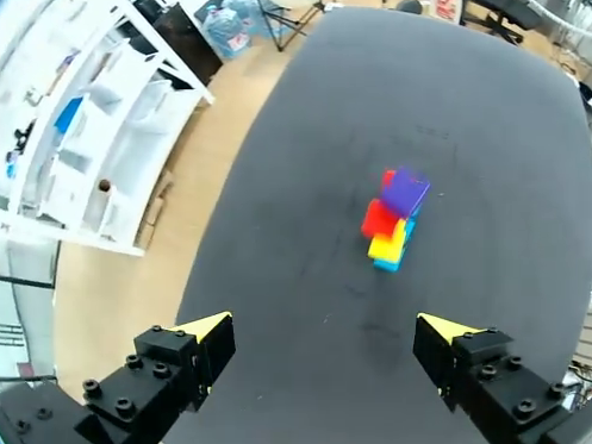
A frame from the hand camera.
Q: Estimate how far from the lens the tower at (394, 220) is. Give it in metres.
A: 0.211 m
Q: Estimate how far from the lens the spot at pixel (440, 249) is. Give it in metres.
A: 0.293 m
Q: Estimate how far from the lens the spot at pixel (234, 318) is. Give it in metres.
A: 0.358 m
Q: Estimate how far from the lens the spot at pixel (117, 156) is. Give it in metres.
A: 1.390 m
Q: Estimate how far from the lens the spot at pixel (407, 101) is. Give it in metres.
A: 0.355 m
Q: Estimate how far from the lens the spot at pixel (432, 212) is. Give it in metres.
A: 0.307 m
